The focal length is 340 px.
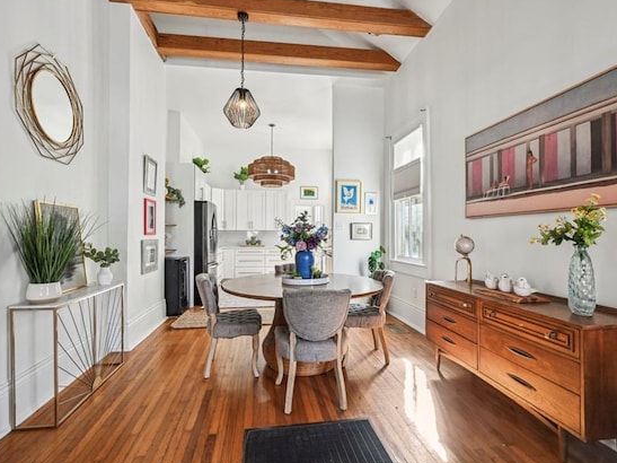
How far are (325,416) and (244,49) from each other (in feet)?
14.2

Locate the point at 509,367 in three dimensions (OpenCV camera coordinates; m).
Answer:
(1.19, 0.81, 1.99)

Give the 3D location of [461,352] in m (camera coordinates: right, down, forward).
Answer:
(1.12, 0.89, 2.46)

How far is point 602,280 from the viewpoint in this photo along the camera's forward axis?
6.18ft

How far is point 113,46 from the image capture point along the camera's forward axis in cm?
341

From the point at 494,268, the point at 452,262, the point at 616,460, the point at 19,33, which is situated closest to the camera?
the point at 616,460

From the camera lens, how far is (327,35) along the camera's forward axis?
15.2 feet

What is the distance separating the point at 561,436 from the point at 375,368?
1417 millimetres

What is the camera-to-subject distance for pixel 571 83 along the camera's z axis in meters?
2.10

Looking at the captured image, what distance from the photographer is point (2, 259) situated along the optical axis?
6.68 feet

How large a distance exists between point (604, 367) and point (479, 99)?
91.7 inches

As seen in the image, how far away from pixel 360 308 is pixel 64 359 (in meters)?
2.44

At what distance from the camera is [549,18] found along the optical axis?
2.24m

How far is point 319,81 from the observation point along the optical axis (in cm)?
519

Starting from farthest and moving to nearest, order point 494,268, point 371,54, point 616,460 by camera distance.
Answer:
point 371,54, point 494,268, point 616,460

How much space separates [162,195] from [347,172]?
2718 millimetres

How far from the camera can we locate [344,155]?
5243 mm

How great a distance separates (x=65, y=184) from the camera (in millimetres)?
2733

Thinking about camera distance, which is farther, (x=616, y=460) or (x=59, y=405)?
(x=59, y=405)

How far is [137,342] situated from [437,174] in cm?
376

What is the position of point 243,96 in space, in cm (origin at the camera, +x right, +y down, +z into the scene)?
(-68, -140, 350)

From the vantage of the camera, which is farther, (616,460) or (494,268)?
(494,268)

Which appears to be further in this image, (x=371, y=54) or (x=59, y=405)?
(x=371, y=54)
